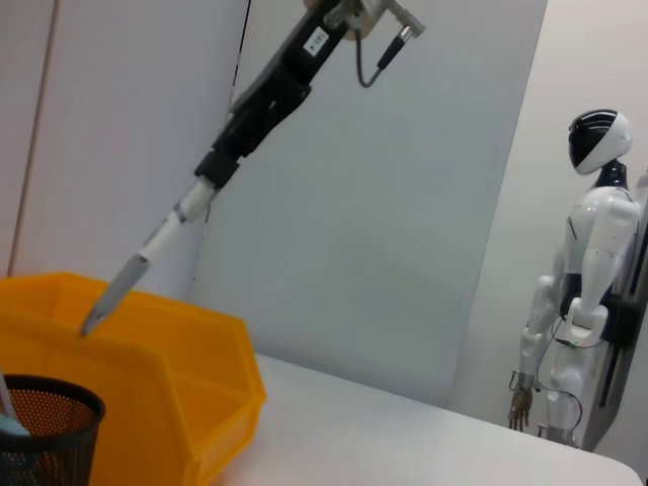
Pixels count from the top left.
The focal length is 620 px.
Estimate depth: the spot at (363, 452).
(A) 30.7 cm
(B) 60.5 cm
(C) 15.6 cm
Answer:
B
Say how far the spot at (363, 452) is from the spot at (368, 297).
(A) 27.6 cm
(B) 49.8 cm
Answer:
A
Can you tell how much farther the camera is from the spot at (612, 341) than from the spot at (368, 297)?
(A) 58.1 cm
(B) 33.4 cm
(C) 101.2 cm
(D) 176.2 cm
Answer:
C
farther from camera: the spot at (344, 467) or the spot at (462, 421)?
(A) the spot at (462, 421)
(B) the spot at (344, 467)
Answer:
A
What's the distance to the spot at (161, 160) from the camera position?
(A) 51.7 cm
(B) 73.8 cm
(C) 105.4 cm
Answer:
B
